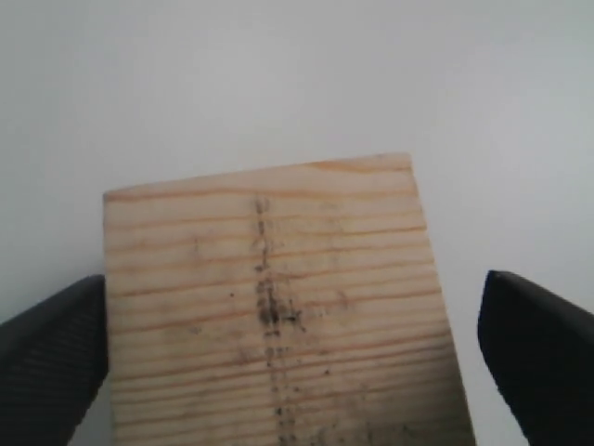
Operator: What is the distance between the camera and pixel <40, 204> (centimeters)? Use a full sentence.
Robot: The distance from the camera to pixel <40, 204> is 19.4 centimeters.
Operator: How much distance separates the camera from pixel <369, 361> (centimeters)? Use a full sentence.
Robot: From the viewpoint of this photo, pixel <369, 361> is 10.9 centimeters away.
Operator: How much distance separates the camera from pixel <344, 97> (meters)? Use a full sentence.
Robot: Pixel <344, 97> lies at roughly 0.215 meters from the camera.
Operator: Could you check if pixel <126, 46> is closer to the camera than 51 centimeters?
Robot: yes
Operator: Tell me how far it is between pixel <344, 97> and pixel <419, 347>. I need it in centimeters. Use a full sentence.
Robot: Going straight from pixel <344, 97> to pixel <419, 347> covers 13.4 centimeters.
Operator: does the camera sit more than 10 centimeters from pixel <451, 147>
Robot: yes
